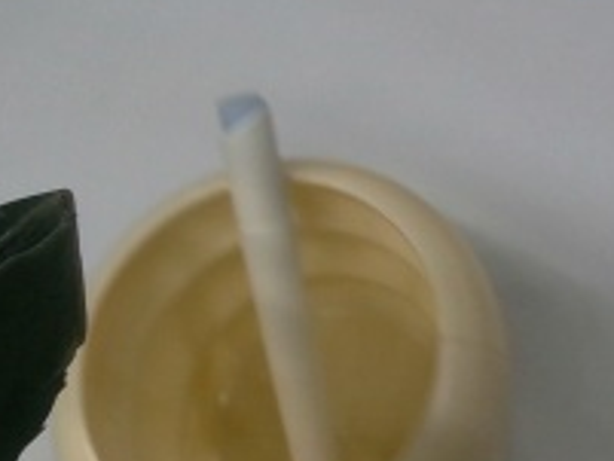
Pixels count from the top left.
camera distance difference the point at (62,80) vs the point at (160,193)	5.0 centimeters
the point at (346,4) depth	32.0 centimeters
estimated 3D distance, the point at (160,193) to the point at (334,117)	8.3 centimeters
